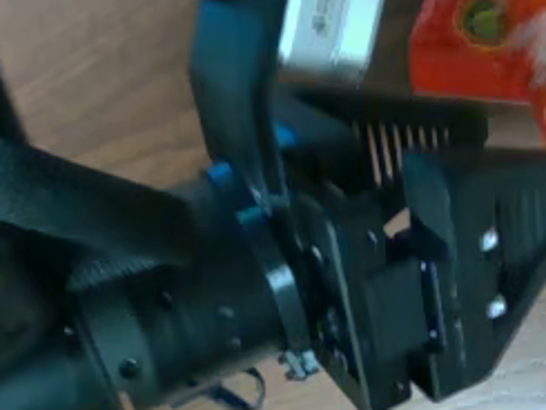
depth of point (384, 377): 18.1 cm
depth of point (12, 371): 17.0 cm
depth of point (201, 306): 18.0 cm
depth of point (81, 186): 14.3 cm
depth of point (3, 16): 45.6 cm
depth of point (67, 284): 17.2 cm
